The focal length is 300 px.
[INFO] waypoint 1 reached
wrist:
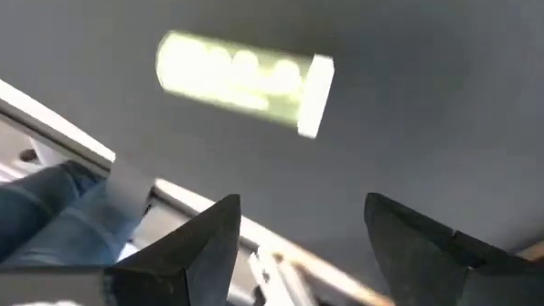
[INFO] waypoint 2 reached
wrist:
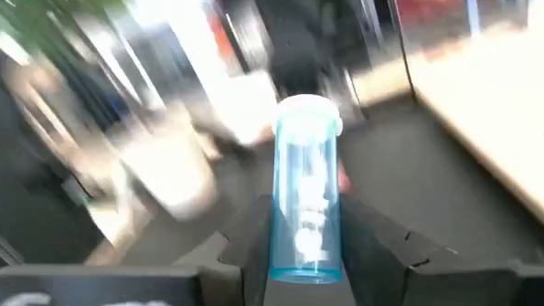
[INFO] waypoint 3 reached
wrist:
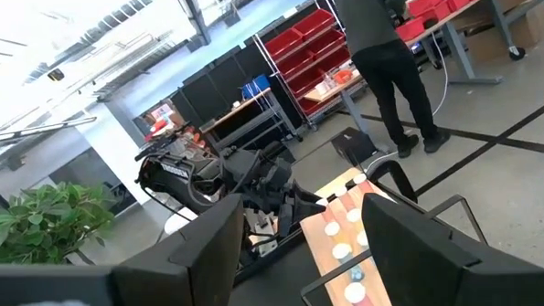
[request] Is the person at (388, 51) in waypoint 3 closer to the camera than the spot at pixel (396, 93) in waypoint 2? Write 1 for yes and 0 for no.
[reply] 0
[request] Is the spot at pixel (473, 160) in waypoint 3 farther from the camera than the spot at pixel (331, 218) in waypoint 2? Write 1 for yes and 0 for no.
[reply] 1
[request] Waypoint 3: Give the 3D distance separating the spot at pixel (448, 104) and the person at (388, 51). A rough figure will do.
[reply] 121 cm
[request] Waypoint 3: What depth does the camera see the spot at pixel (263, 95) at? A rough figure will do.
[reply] 440 cm
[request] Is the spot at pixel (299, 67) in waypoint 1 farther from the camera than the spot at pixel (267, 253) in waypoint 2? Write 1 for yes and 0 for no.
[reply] 1
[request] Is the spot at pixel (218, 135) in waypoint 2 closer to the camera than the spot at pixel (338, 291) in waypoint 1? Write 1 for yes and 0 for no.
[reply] 0
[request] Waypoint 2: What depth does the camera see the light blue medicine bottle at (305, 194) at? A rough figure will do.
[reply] 9 cm
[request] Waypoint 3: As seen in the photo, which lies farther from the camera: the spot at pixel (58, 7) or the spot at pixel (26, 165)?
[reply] the spot at pixel (26, 165)
